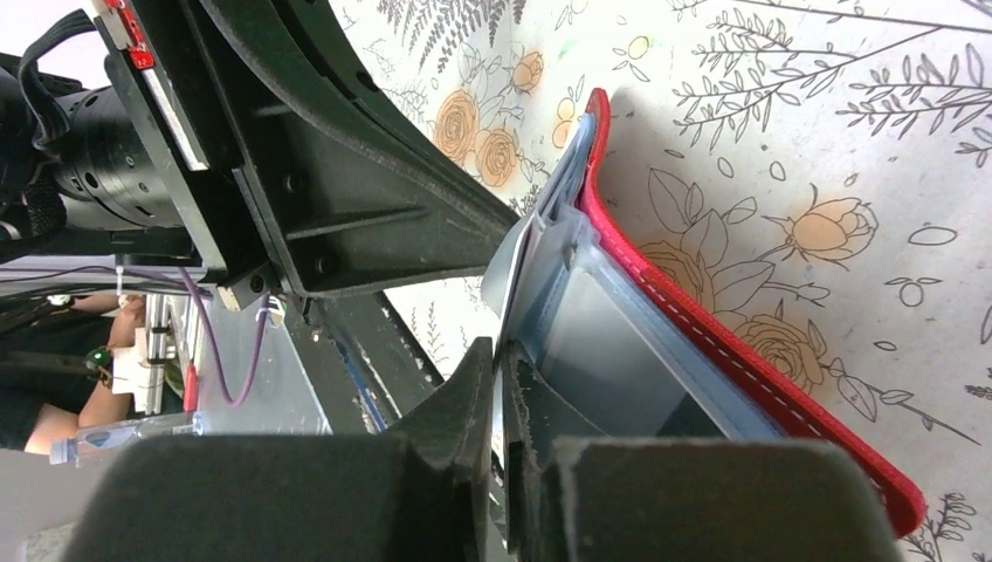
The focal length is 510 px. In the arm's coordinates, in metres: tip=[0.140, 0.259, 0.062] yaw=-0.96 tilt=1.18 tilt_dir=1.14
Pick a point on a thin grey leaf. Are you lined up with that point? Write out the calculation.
Thin grey leaf: pixel (523, 267)
Where the gripper would land, going straight down: (617, 341)
Offset right in the picture ≈ 0.017 m (as if seen from straight overhead; perspective puts the point's pixel left of the landing spot)
Offset up in the picture ≈ 0.022 m
Picture right, in the arm's axes = (cos(yaw), sin(yaw)) = (cos(-0.96), sin(-0.96)) = (0.574, -0.819)
Picture up, in the arm's axes = (-sin(yaw), cos(yaw)) = (0.819, 0.574)
Move = offset right × picture right + offset up × picture up = 0.017 × (0.574, -0.819) + 0.022 × (0.819, 0.574) = (0.028, -0.001) m
Goal = tip + move = (0.140, 0.259) + (0.028, -0.001) = (0.168, 0.258) m
Distance to move = √(0.028² + (-0.001)²) = 0.028 m
Lined up (within 0.02 m)? 0.028 ≥ 0.02, so no
